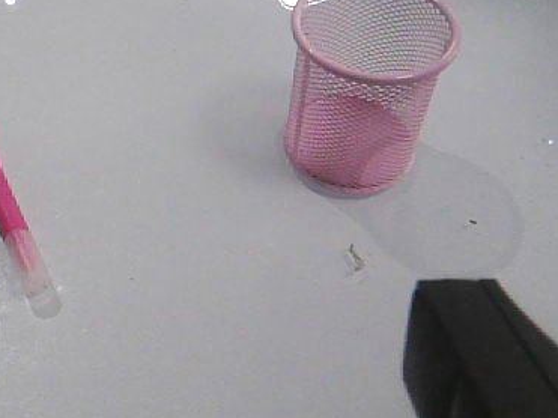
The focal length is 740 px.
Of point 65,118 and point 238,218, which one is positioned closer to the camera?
point 238,218

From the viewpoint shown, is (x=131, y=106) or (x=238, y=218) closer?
(x=238, y=218)

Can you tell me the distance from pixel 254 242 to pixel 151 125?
0.112 meters

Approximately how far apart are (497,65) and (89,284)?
32.2 cm

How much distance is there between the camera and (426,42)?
41.9 centimetres

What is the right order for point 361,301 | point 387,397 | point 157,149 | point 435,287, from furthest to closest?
point 157,149 → point 361,301 → point 387,397 → point 435,287

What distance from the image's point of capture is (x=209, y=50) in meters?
0.523

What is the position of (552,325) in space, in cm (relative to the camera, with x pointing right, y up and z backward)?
(14.2, -6.0, -41.3)

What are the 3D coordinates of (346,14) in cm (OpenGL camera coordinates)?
(4.0, 11.4, -43.2)

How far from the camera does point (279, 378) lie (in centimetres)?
38.0

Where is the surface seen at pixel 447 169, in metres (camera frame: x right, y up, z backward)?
(0.104, 0.025, -0.471)

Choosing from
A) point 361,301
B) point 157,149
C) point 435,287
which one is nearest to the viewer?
point 435,287

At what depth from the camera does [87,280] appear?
1.322 ft

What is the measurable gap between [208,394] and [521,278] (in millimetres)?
184

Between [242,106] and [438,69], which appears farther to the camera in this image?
[242,106]

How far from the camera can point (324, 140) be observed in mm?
425

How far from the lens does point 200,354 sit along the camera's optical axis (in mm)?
384

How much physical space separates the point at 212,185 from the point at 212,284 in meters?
0.070

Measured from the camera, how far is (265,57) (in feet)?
1.713

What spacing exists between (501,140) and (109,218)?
0.254 metres

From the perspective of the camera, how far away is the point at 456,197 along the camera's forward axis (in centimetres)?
45.9

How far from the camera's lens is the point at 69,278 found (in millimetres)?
402

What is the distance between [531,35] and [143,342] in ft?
1.195
